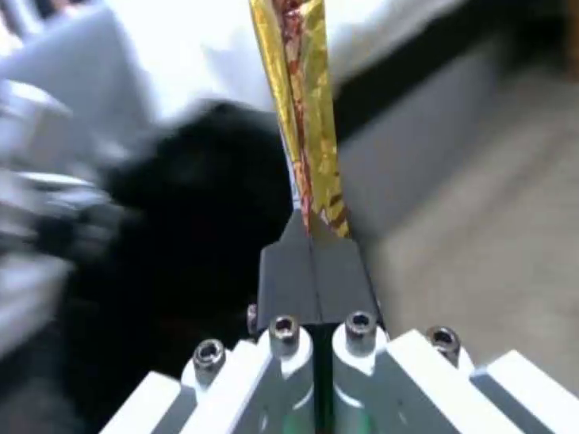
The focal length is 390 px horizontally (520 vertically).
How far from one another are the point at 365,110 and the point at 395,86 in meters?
0.074

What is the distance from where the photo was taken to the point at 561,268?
689 millimetres

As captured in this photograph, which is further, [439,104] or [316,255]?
[439,104]

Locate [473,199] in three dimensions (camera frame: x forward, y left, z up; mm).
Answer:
(887, -412, 31)

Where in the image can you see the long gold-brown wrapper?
(297, 59)

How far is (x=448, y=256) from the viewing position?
819 mm

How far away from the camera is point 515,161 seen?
93.2 cm

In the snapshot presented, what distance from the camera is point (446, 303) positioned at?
73.2 cm

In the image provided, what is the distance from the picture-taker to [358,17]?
25.99 inches

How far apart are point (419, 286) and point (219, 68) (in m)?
0.500

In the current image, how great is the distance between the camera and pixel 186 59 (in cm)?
56.6

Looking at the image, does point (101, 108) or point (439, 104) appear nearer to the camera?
point (101, 108)

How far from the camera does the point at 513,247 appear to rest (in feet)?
2.515

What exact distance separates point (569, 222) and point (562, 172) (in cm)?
15.5

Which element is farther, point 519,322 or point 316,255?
point 519,322

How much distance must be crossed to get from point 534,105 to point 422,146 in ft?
1.321

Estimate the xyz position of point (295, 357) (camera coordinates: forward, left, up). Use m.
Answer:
(0.090, -0.001, -0.024)

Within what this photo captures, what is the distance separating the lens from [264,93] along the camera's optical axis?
0.604 m
